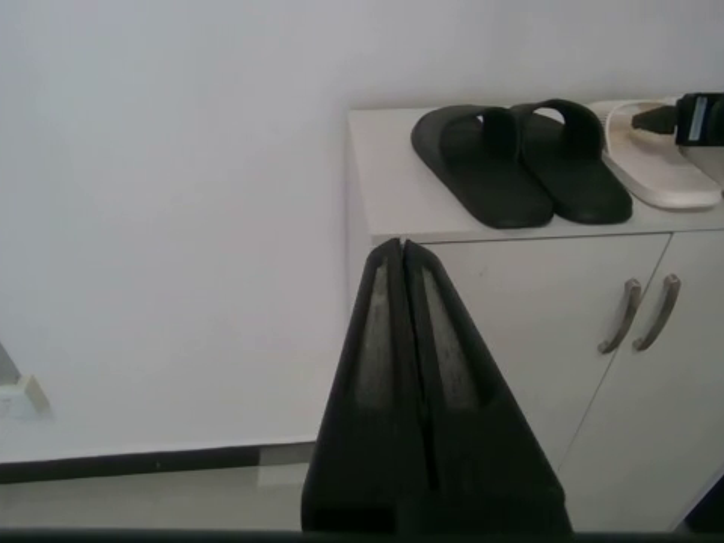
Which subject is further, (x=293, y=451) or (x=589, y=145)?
(x=293, y=451)

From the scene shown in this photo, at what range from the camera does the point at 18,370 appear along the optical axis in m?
0.72

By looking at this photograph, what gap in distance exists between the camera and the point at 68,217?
58.7 cm

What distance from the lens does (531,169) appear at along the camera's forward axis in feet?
1.27

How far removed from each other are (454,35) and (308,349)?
1.571 ft

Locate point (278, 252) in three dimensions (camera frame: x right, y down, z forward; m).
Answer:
(-0.111, -0.025, 0.650)

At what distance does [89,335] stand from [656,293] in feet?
2.32

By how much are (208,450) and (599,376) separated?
0.69 meters

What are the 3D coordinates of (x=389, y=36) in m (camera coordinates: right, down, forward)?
(0.029, -0.244, 0.512)

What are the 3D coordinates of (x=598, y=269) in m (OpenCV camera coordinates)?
(0.183, -0.002, 0.378)

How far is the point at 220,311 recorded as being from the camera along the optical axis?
2.291 ft

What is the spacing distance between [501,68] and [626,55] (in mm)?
146

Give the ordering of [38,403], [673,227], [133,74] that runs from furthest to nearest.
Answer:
[38,403], [133,74], [673,227]

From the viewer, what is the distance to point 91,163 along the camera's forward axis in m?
0.55

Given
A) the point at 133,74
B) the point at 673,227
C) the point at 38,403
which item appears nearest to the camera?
the point at 673,227

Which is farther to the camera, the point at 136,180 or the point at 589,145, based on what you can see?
the point at 136,180

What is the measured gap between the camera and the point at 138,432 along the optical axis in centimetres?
84.2

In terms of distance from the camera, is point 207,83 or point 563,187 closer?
point 563,187

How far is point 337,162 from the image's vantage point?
58.2 centimetres

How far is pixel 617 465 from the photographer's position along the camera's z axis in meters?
0.59

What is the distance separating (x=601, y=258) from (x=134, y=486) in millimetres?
885

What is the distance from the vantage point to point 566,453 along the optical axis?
0.56 meters

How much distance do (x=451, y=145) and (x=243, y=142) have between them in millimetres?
262
